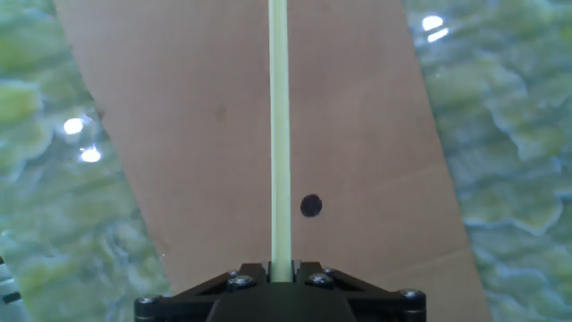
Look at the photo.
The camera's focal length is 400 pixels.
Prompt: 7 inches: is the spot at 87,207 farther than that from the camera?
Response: yes

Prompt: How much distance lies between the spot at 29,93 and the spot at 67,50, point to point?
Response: 2.3 inches

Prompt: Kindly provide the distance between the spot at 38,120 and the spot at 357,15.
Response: 13.1 inches

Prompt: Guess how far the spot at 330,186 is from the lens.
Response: 15.2 inches

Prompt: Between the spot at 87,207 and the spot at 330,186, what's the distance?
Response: 9.7 inches

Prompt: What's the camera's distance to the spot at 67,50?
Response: 16.1 inches

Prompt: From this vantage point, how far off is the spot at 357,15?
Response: 15.0 inches

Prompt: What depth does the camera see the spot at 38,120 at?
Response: 16.2 inches

